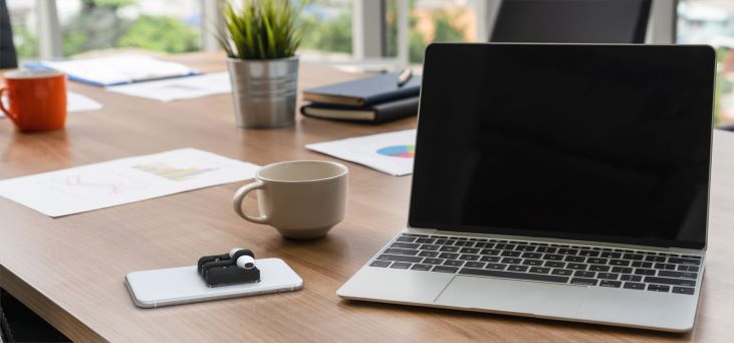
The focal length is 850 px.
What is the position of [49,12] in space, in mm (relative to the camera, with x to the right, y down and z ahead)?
(-1419, -710, 3785)

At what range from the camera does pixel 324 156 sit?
4.33ft

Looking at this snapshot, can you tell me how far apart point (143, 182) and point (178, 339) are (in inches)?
21.1

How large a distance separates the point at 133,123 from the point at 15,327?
1.54 feet

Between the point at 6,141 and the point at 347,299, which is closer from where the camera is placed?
the point at 347,299

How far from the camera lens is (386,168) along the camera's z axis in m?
1.22

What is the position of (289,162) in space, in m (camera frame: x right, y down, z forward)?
(-0.09, -0.01, 0.98)

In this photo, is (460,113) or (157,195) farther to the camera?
(157,195)

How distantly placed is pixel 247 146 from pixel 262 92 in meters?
0.14

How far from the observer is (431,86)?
3.10 ft

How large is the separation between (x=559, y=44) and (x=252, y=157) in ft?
1.89

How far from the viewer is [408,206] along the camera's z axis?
38.9 inches

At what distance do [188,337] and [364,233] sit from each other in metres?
0.30

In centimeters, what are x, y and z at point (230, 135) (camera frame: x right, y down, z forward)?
(-24, -6, 149)

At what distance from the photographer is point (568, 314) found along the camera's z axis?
692 millimetres

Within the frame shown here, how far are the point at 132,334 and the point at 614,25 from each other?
155 centimetres

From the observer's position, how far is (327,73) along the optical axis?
2.15m

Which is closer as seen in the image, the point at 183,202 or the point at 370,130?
the point at 183,202

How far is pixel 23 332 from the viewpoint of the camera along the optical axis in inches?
50.5

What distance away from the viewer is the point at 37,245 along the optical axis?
36.7 inches

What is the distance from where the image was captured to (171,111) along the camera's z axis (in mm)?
1727

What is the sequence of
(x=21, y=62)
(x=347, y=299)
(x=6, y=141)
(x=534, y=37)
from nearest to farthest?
(x=347, y=299) → (x=6, y=141) → (x=534, y=37) → (x=21, y=62)

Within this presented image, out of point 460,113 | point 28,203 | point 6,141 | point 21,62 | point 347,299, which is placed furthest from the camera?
point 21,62
